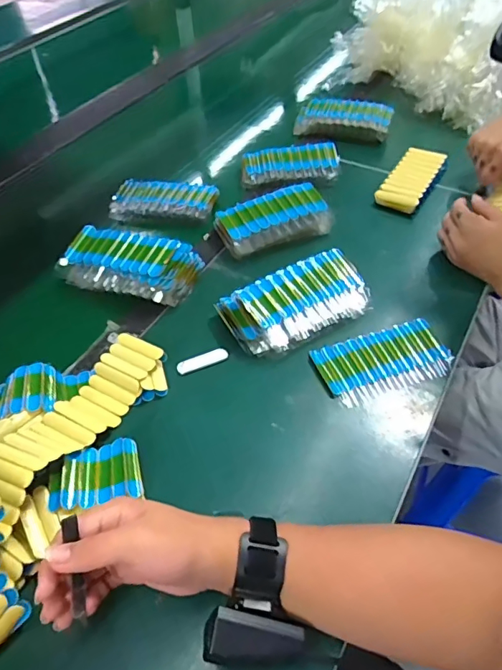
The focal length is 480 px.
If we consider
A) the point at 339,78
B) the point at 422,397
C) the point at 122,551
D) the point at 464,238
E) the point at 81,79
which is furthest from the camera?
the point at 81,79

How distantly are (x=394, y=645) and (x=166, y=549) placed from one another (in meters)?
0.180

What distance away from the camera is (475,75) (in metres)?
0.830

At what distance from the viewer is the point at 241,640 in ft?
1.106

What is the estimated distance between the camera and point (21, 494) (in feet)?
1.333

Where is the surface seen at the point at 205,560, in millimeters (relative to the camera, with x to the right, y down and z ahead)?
(-33, 164, 347)

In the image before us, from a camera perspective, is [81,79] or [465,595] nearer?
[465,595]

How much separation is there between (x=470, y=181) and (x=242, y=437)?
67.8cm

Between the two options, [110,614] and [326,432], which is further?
[326,432]

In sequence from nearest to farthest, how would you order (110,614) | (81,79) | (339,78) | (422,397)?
(110,614) → (422,397) → (339,78) → (81,79)

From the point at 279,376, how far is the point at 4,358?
427 mm

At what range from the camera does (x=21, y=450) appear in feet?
1.446

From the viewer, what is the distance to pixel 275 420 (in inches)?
20.36

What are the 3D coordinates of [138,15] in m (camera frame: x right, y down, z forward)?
(-0.421, -1.191, 1.778)

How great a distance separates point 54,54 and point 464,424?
2.163 meters

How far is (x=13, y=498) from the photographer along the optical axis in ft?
1.331

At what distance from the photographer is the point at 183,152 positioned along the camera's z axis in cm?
211.0

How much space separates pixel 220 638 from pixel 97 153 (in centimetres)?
182.9

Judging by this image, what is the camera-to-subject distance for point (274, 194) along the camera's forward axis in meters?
0.709

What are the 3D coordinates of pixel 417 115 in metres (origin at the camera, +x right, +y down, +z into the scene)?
(0.325, -0.430, 0.934)

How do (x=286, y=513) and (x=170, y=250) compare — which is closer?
(x=286, y=513)

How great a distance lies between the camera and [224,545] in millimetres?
354

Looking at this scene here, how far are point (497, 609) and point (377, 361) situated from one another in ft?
0.905
